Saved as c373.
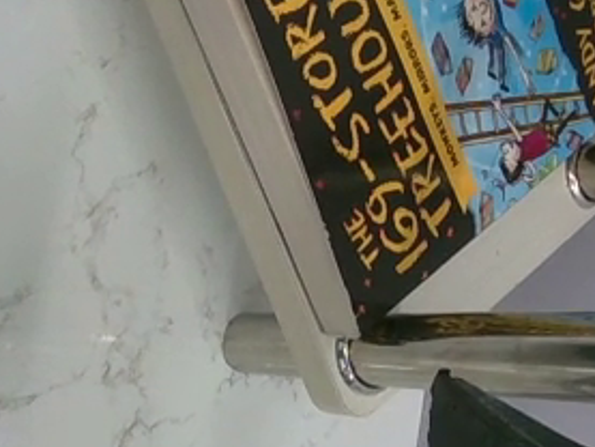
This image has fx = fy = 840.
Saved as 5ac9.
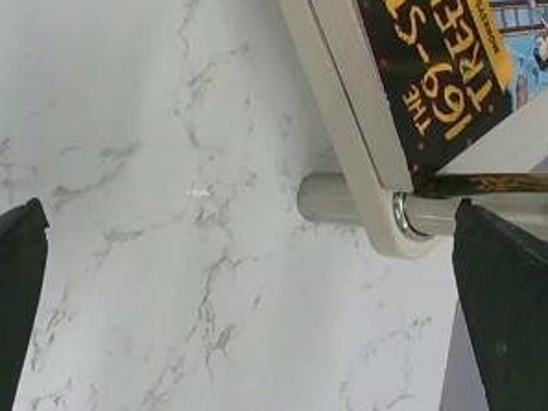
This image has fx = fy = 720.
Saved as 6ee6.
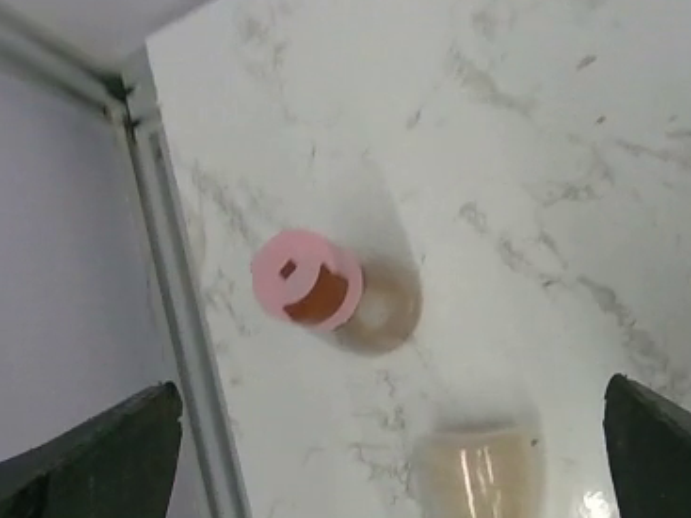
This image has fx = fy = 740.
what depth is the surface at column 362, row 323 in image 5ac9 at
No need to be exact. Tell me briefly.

37 cm.

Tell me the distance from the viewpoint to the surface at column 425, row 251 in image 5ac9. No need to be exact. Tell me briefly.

It's 30 cm away.

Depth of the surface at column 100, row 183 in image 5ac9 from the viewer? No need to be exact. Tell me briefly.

I'd say 28 cm.

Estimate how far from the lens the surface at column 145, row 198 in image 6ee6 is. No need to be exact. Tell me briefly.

I'd estimate 60 cm.

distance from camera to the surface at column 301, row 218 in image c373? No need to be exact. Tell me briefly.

The surface at column 301, row 218 in image c373 sits about 25 cm away.

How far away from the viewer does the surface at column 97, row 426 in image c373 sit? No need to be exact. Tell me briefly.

Roughly 29 cm.

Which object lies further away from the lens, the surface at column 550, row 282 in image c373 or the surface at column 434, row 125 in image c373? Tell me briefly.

That's the surface at column 550, row 282 in image c373.

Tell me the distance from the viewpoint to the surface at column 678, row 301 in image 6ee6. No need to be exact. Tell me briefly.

It's about 39 cm away.

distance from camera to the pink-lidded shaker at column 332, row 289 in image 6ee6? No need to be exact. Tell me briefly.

The camera is 36 cm from the pink-lidded shaker at column 332, row 289 in image 6ee6.

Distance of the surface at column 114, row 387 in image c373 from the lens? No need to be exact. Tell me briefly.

Depth: 29 cm.

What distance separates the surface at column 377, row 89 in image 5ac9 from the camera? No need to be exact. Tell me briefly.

The surface at column 377, row 89 in image 5ac9 sits about 26 cm away.

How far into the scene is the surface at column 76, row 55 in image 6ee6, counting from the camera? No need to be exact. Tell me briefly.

Its depth is about 59 cm.

